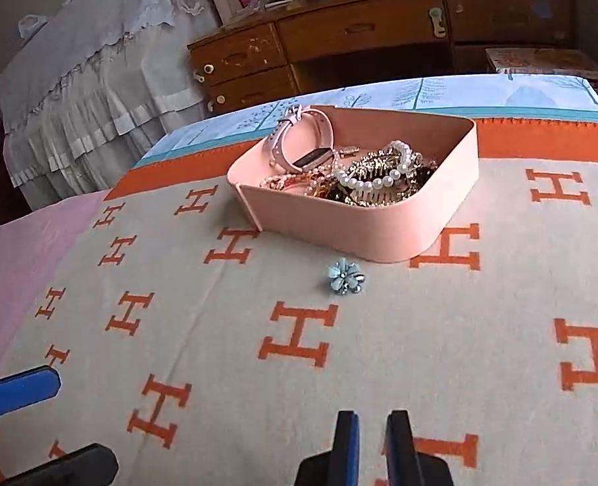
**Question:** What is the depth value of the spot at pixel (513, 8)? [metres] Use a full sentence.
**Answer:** The camera sees the spot at pixel (513, 8) at a depth of 0.815 metres.

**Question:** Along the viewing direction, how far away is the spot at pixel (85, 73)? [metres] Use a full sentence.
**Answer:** From where the picture was taken, the spot at pixel (85, 73) is about 1.422 metres away.

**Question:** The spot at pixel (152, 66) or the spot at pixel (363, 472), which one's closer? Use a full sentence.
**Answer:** Of the spot at pixel (152, 66) and the spot at pixel (363, 472), the one nearer the lens is the spot at pixel (363, 472).

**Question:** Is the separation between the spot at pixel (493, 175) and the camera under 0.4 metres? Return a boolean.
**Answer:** true

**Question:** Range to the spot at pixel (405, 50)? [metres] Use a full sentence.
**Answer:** Measured from the camera, the spot at pixel (405, 50) is 1.133 metres away.

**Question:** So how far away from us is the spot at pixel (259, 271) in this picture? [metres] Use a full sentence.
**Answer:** Relative to the camera, the spot at pixel (259, 271) sits at a depth of 0.299 metres.

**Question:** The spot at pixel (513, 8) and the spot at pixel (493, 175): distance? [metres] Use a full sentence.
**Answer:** The segment joining the spot at pixel (513, 8) and the spot at pixel (493, 175) has a length of 0.865 metres.

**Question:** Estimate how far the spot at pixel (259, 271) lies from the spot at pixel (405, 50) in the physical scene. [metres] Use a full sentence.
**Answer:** The straight-line distance between the spot at pixel (405, 50) and the spot at pixel (259, 271) is 1.102 metres.

